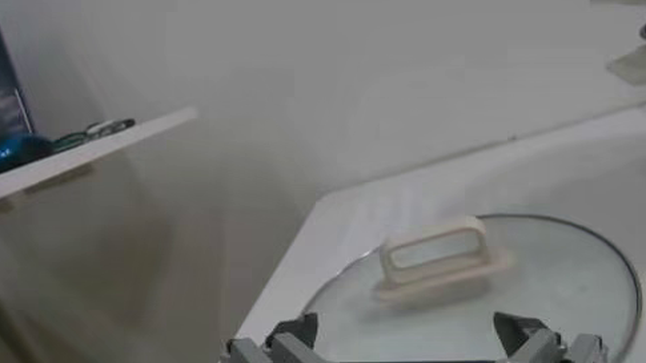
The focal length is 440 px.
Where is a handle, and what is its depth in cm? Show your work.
Location: (466, 257)
Opposite edges: (429, 228), (439, 274)
Apparent size = sqrt((439 - 429)**2 + (274 - 228)**2) = 47 px
Actual size ~ 3.9 cm
Distance = focal length * actual size / apparent size = 440 * 3.9 / 47 = 36.5 cm
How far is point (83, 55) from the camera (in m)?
0.706
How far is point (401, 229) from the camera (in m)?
0.528
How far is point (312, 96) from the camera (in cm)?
70.0
